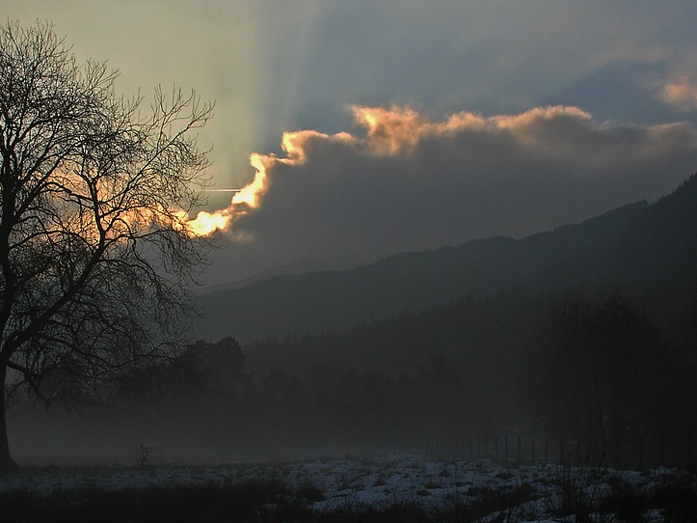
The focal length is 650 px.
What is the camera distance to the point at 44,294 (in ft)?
64.5

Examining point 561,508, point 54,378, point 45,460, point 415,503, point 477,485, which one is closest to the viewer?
point 561,508

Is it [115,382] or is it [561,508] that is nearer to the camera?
[561,508]

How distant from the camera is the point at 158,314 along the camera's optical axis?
815 inches

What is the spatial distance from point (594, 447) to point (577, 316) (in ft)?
34.6

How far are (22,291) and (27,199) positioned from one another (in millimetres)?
2936

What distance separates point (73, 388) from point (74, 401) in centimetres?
56

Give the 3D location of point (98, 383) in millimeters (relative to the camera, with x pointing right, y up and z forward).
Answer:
(-8120, -3966, 20297)

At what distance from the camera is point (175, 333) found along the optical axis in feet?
69.5

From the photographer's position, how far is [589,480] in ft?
30.7

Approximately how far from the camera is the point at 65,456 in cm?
5382

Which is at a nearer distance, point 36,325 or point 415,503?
point 415,503

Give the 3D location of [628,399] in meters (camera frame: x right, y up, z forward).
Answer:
(20.38, -10.28, 50.50)

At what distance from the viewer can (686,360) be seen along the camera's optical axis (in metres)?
60.9

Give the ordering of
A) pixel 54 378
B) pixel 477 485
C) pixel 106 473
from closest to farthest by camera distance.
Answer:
pixel 477 485, pixel 106 473, pixel 54 378

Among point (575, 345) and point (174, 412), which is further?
point (174, 412)

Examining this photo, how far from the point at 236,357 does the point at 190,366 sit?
163 ft

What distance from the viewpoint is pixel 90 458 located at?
5624 cm

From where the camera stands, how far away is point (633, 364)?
50.7m

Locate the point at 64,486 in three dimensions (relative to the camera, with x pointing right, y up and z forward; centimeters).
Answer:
(-671, -531, 1452)

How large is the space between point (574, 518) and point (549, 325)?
65872mm

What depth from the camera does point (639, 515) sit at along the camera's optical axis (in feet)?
23.6

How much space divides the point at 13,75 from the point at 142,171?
15.7 ft
